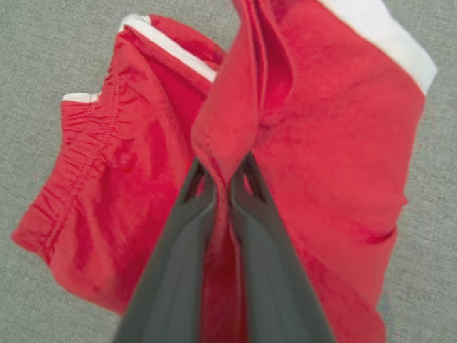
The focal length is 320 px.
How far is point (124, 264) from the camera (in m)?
0.139
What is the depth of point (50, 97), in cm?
19.5
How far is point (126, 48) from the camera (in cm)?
15.3
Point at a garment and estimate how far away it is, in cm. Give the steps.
Pixel: (108, 182)
Edge pixels: (64, 287), (171, 19)
Apparent size = sqrt((171 - 64)**2 + (287 - 19)**2) = 289 px
Actual size ~ 14.0 cm
Distance from the camera = focal length * actual size / apparent size = 320 * 14.0 / 289 = 15.5 cm
